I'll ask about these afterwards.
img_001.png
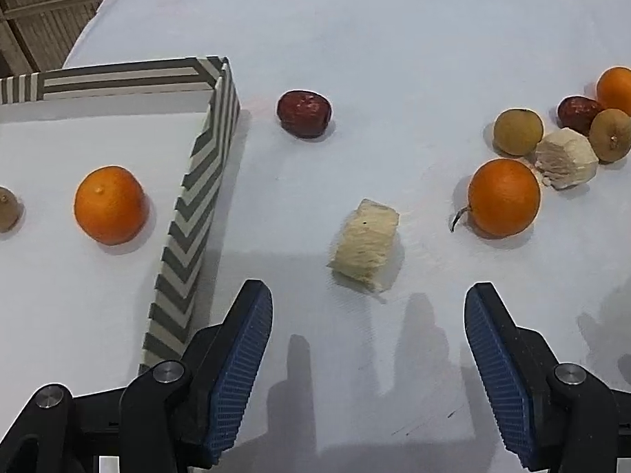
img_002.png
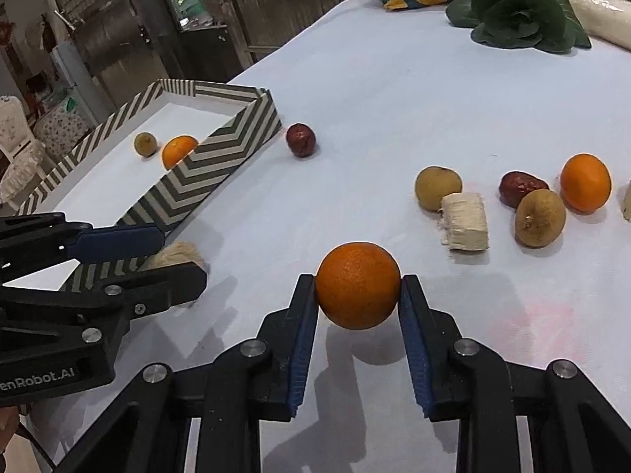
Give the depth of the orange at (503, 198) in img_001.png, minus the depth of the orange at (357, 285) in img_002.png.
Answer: 5.4 centimeters
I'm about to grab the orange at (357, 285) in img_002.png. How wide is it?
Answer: 3.0 centimeters
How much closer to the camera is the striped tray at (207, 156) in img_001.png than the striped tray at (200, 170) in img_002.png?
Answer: 4.0 centimeters
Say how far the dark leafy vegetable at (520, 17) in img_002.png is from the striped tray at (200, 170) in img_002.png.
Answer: 36.2 centimeters
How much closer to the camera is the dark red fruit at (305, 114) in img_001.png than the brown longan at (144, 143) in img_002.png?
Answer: 7.0 centimeters
